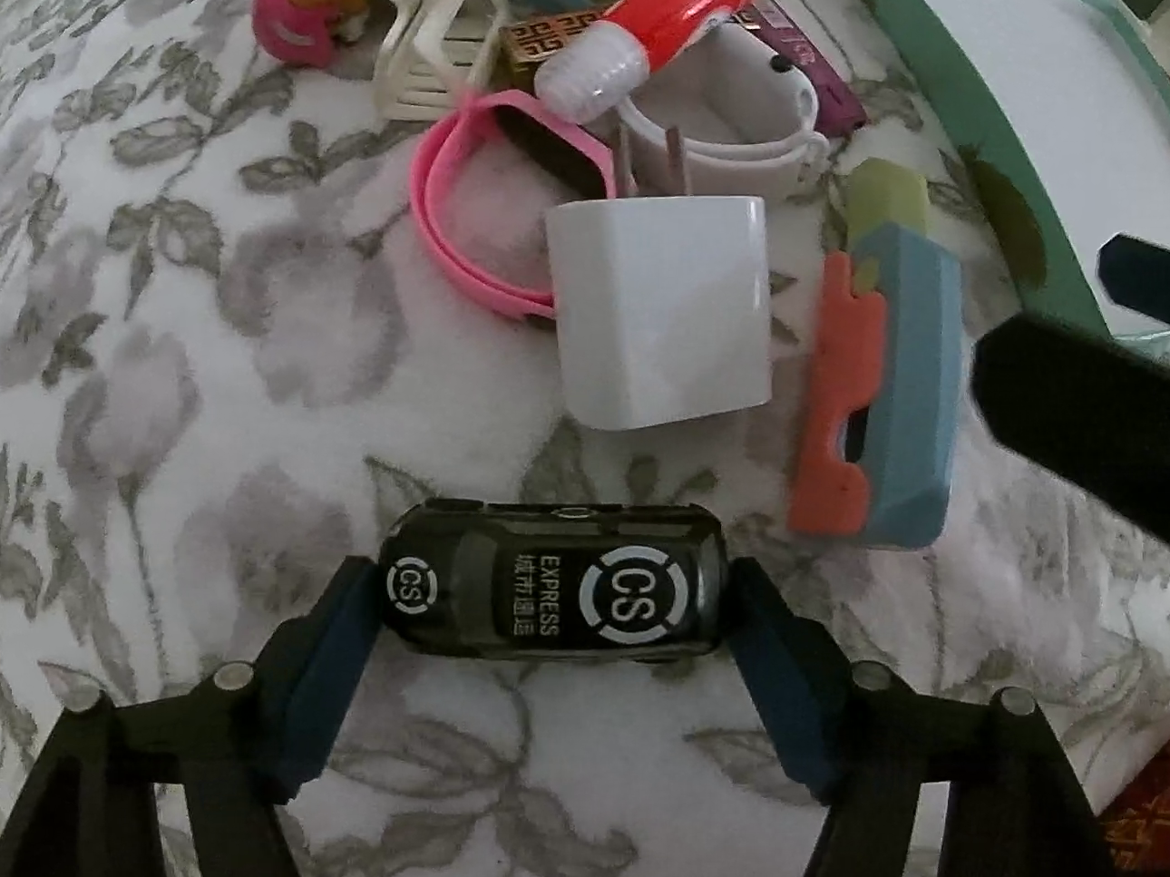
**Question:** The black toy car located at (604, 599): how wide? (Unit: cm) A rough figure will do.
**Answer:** 3

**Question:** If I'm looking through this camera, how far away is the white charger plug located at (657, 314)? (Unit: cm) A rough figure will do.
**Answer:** 10

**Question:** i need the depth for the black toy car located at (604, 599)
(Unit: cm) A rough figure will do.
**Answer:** 9

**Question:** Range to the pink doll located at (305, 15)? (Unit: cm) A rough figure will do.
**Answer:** 13

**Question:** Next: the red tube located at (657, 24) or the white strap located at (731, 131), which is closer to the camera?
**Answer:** red tube

